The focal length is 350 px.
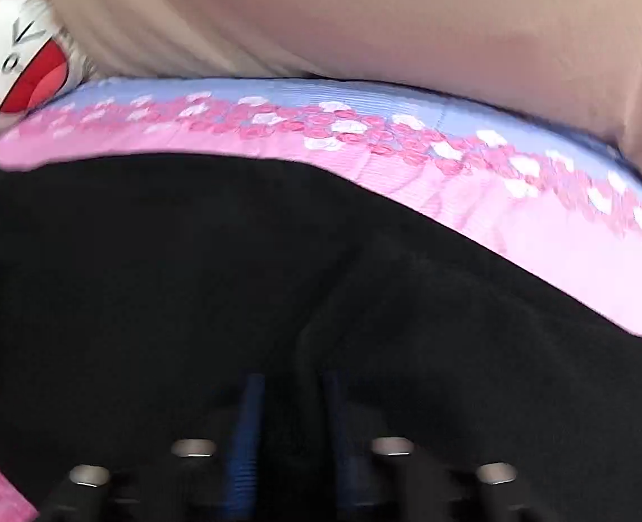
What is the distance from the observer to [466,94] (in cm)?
39.0

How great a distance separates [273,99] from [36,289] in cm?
34.1

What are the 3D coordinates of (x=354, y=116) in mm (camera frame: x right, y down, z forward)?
(39, -159, 358)

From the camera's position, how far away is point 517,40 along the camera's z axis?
0.29 metres

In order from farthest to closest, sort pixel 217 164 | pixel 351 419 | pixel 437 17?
pixel 437 17
pixel 217 164
pixel 351 419

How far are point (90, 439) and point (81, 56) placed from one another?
756 mm

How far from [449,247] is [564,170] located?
0.885 ft

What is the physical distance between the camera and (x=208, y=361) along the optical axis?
13.1cm

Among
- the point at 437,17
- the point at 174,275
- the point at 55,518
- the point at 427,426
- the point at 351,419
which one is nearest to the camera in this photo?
the point at 55,518

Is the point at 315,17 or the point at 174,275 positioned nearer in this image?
the point at 174,275

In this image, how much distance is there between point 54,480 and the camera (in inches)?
3.21

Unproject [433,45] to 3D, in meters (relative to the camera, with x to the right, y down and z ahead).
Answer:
(0.139, -0.262, 0.346)

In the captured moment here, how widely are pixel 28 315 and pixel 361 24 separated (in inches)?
17.29

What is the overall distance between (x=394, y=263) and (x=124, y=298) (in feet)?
0.44

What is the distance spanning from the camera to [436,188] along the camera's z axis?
0.27m

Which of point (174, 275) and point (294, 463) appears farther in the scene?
point (174, 275)

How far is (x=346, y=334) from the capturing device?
14.4 centimetres

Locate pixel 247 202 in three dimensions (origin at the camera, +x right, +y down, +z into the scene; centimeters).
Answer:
(-4.4, -3.6, 20.5)

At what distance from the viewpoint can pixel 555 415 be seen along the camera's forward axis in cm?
11.7

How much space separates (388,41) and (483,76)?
12.4 cm

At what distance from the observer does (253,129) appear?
32.7 cm

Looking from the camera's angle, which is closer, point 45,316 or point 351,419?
point 351,419

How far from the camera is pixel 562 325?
0.15 meters
